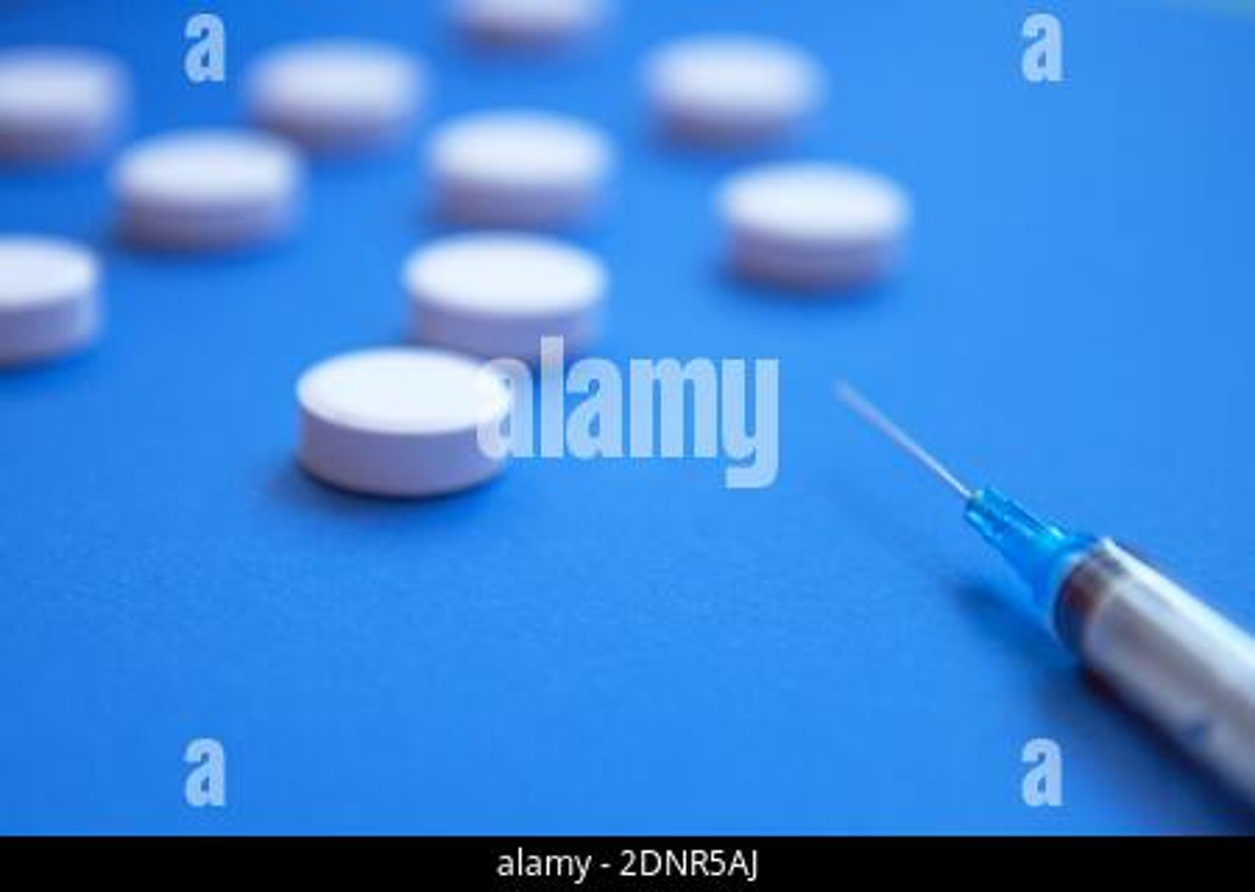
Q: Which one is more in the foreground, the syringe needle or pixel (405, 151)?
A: The syringe needle.
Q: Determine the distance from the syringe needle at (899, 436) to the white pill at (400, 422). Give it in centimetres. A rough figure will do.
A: Around 3 centimeters.
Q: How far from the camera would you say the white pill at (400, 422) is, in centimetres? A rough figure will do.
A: I'd say 14 centimeters.
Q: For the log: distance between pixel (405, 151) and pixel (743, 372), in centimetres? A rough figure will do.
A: Roughly 5 centimeters in a straight line.
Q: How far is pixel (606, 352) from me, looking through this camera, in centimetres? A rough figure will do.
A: It's 16 centimeters away.
